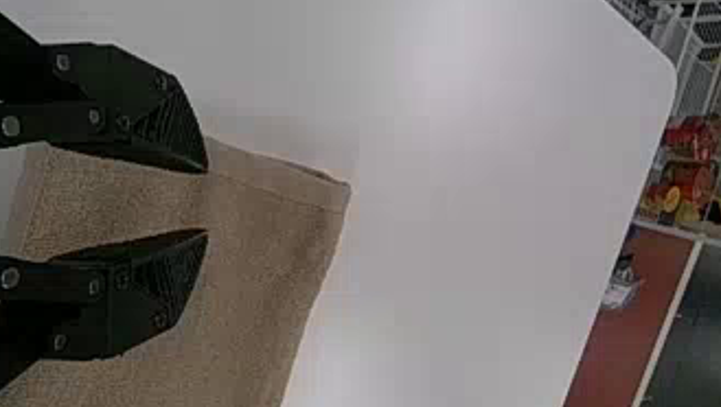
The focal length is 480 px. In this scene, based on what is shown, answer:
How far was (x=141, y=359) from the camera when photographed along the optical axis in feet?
0.837

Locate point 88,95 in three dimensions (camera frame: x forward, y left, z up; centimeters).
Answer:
(12.7, 7.2, 2.9)

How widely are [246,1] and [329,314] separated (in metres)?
0.205

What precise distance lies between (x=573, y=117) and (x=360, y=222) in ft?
0.761

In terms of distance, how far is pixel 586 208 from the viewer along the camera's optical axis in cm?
46.7

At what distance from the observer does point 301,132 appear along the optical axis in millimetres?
287

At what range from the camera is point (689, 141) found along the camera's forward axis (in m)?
1.272

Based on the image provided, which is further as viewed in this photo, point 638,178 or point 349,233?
point 638,178

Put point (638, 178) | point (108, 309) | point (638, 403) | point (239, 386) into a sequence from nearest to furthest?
1. point (108, 309)
2. point (239, 386)
3. point (638, 178)
4. point (638, 403)

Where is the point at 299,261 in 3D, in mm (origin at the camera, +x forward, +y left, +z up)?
(283, 36, -35)

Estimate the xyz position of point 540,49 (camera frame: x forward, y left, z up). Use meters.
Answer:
(0.379, -0.145, 0.125)

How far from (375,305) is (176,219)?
6.61 inches

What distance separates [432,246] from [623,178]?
26.0 cm

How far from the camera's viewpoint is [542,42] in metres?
0.378

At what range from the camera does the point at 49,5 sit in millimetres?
209

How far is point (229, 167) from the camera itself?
0.843 ft

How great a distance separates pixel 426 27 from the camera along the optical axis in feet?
1.037

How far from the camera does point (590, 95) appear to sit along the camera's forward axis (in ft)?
1.403

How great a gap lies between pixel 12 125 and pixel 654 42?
199.1cm

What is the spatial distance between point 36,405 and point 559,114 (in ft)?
1.368

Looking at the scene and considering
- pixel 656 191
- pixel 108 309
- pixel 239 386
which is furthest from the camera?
pixel 656 191

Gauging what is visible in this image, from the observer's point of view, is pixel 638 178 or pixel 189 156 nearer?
pixel 189 156
